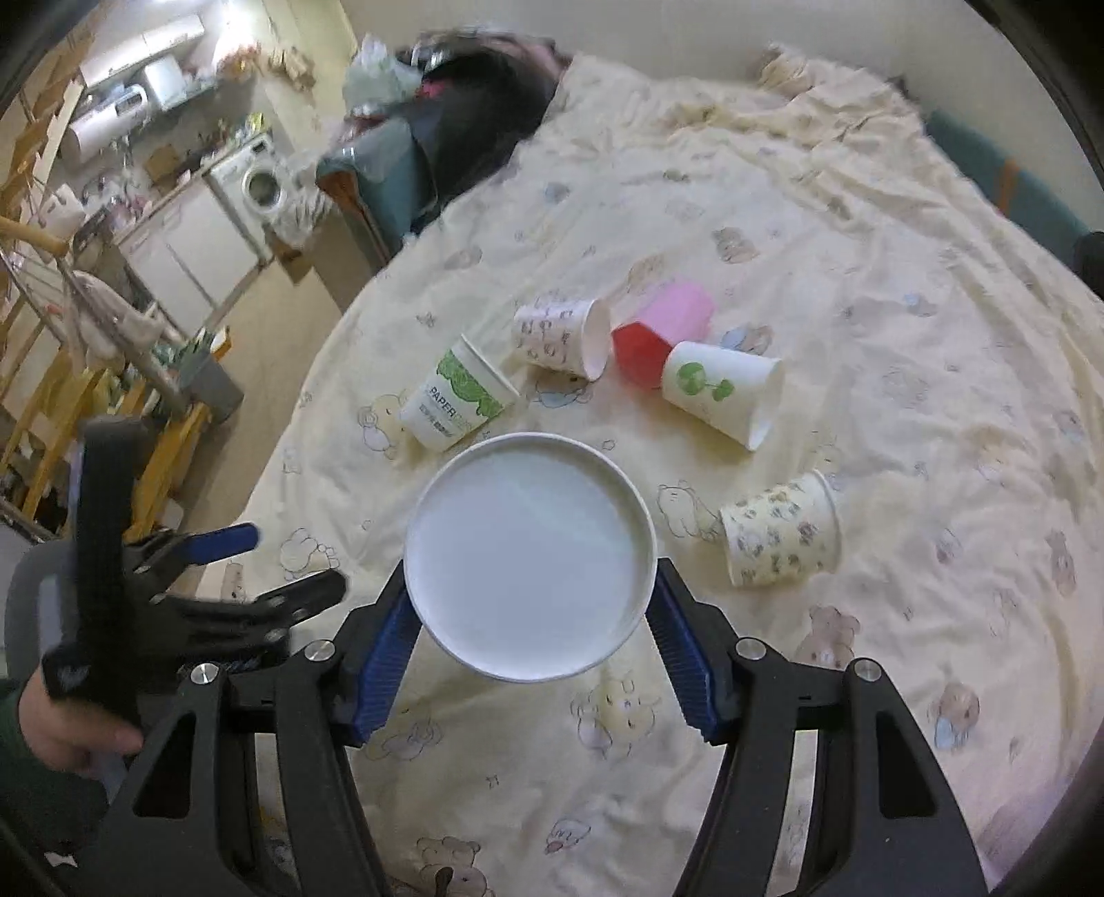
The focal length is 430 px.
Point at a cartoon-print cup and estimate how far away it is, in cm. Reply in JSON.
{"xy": [784, 534], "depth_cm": 21.4}
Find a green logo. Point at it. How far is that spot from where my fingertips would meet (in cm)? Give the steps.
Where the fingertips would meet: pixel (538, 575), depth ≈ 12.9 cm
Green logo: pixel (466, 387), depth ≈ 31.8 cm
Ahead = object depth − fingertip depth = 31.8 − 12.9 = 18.9 cm
Right of the fingertips ≈ -5.3 cm
Down from the fingertips ≈ -9.1 cm
Distance = √(ahead² + right² + down²) = √(18.9² + (-5.3)² + (-9.1)²) = 21.6 cm
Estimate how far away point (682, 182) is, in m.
0.549
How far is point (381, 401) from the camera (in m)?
0.381
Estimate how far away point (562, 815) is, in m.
0.188
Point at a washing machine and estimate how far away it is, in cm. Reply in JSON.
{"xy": [250, 182], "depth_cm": 180.0}
